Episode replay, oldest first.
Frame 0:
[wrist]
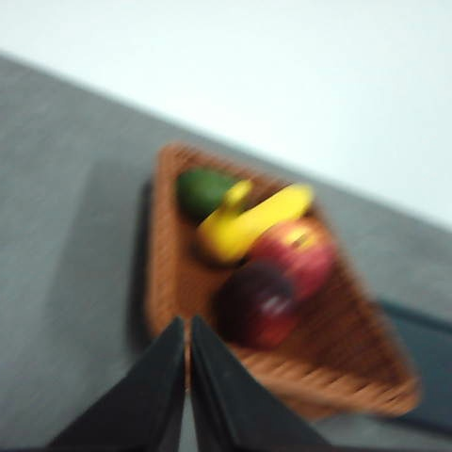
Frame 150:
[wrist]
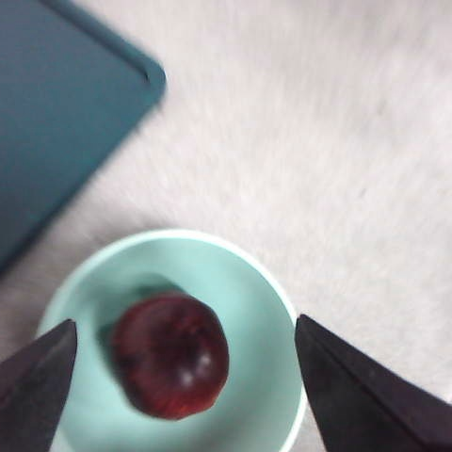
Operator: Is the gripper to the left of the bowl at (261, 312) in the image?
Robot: Yes
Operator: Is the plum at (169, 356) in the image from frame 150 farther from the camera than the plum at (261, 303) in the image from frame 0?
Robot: No
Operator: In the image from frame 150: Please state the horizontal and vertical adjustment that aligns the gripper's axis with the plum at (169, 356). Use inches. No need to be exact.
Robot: 0 in left, then 2 in down
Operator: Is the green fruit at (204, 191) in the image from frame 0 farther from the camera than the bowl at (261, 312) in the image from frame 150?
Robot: Yes
